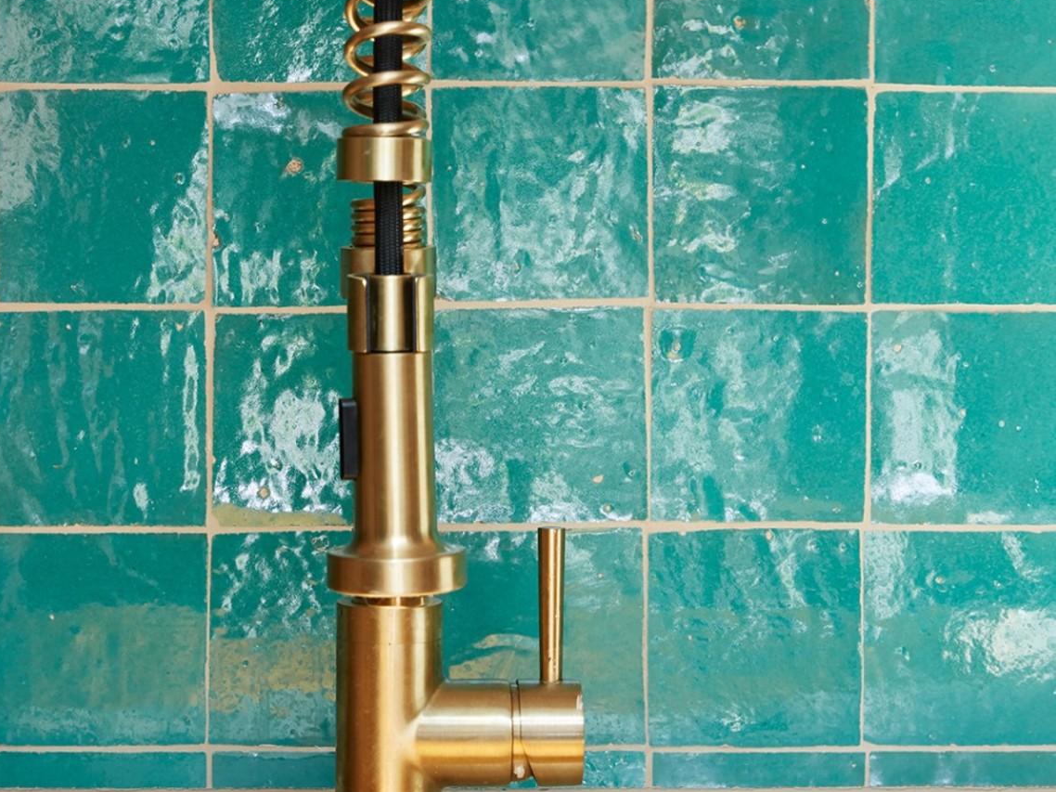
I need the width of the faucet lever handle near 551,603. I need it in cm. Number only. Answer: 1.0
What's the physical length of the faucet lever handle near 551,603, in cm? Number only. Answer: 6.4
